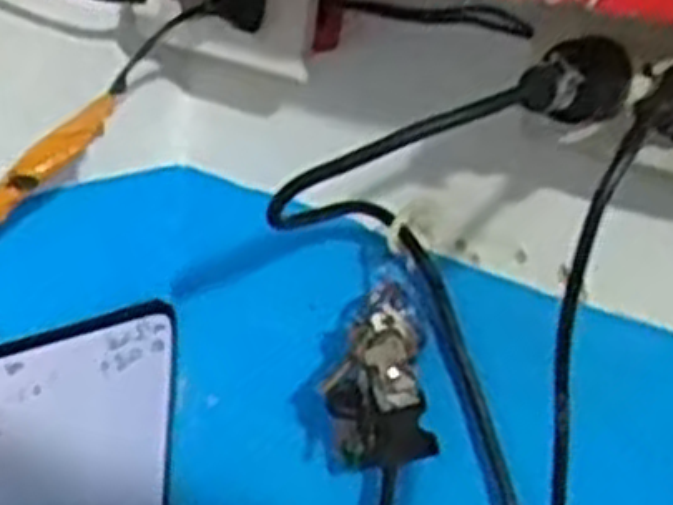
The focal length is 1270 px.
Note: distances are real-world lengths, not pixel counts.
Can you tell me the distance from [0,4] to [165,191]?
0.19m

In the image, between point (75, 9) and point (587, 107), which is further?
point (75, 9)

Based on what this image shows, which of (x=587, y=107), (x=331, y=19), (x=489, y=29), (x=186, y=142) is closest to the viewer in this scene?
(x=587, y=107)

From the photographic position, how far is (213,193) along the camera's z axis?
82.0cm

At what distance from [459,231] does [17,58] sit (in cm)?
26.1

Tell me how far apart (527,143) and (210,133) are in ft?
0.77

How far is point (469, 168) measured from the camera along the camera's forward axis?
0.69 m

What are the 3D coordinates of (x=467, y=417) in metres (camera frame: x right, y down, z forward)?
(0.075, 0.094, 0.729)

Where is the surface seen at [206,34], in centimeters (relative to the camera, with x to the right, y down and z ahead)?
(-7.4, -12.3, 72.8)

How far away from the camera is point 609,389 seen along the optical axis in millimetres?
676

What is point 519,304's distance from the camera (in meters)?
0.68

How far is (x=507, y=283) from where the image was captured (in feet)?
2.27

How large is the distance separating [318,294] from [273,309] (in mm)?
39

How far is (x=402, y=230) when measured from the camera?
0.71m

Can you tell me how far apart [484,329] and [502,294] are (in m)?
0.03

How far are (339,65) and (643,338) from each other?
0.23 meters

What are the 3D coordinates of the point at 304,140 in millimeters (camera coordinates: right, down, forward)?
(-19, -68, 780)

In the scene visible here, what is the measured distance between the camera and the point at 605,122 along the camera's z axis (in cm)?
61.1

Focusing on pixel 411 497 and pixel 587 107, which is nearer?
pixel 587 107

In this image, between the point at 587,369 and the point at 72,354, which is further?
the point at 72,354

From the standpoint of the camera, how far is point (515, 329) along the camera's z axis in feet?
2.26

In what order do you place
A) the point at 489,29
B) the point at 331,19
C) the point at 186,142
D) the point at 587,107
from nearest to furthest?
the point at 587,107
the point at 489,29
the point at 331,19
the point at 186,142

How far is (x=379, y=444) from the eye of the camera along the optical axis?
29.24 inches
